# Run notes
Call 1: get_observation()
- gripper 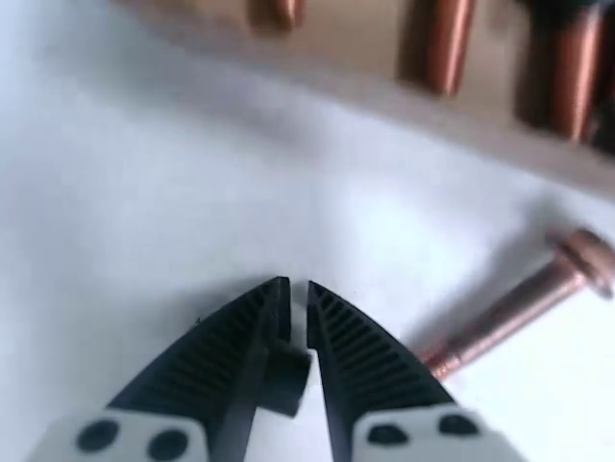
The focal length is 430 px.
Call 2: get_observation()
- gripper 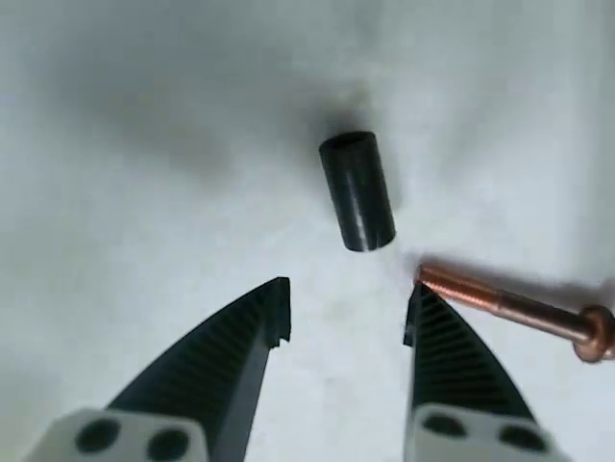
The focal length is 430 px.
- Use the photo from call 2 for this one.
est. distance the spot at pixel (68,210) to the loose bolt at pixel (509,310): 15.5 centimetres
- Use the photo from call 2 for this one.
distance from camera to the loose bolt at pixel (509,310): 15.1 centimetres
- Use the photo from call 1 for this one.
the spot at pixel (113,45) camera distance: 11.2 centimetres
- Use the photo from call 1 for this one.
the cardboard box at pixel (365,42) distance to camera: 10.7 centimetres
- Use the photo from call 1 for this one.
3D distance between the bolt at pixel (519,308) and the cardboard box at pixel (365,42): 7.9 centimetres
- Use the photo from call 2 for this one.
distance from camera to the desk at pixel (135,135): 13.6 centimetres
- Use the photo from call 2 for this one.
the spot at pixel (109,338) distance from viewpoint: 16.9 centimetres
